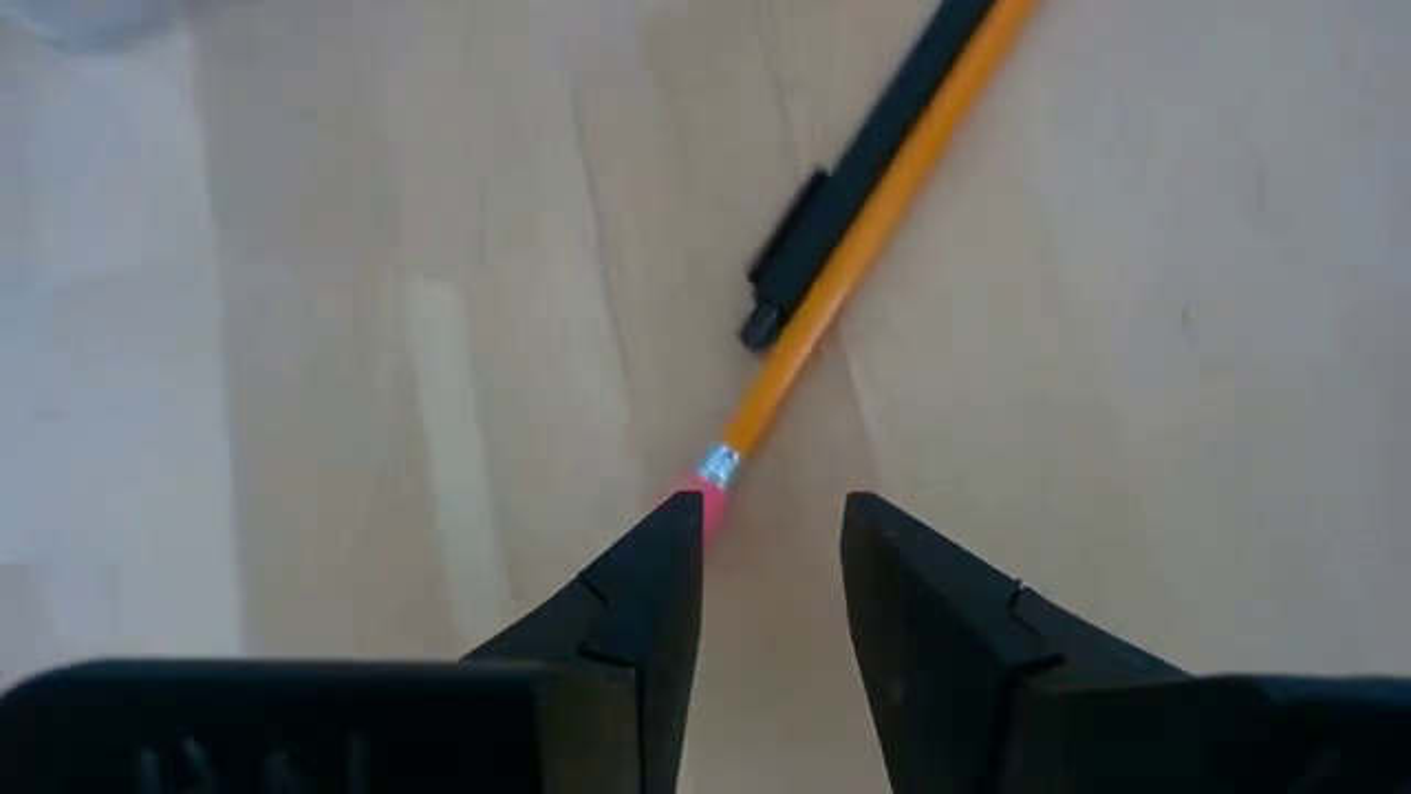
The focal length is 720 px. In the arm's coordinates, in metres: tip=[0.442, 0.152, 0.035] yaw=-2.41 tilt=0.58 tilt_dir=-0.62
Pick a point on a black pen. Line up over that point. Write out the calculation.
Black pen: at (871, 153)
Spot straight below the gripper: (787, 535)
Error right in the picture ≈ 0.021 m
Error up in the picture ≈ 0.080 m
Picture right, in the arm's axes = (cos(yaw), sin(yaw)) = (cos(-2.41), sin(-2.41)) = (-0.744, -0.668)
Picture up, in the arm's axes = (-sin(yaw), cos(yaw)) = (0.668, -0.744)
Move = error right * picture right + error up * picture up = 0.021 * (-0.744, -0.668) + 0.080 * (0.668, -0.744) = (0.038, -0.074) m
New position = tip + move = (0.442, 0.152) + (0.038, -0.074) = (0.480, 0.078) m
Distance to move = sqrt(0.038^2 + (-0.074)^2) = 0.083 m
Lined up already (within 0.02 m)? 0.083 >= 0.02, so no
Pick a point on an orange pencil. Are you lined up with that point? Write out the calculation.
Orange pencil: at (882, 210)
Spot straight below the gripper: (787, 535)
Error right in the picture ≈ 0.023 m
Error up in the picture ≈ 0.067 m
Picture right, in the arm's axes = (cos(yaw), sin(yaw)) = (cos(-2.41), sin(-2.41)) = (-0.744, -0.668)
Picture up, in the arm's axes = (-sin(yaw), cos(yaw)) = (0.668, -0.744)
Move = error right * picture right + error up * picture up = 0.023 * (-0.744, -0.668) + 0.067 * (0.668, -0.744) = (0.028, -0.065) m
New position = tip + move = (0.442, 0.152) + (0.028, -0.065) = (0.470, 0.087) m
Distance to move = sqrt(0.028^2 + (-0.065)^2) = 0.071 m
Lined up (within 0.02 m)? 0.071 >= 0.02, so no
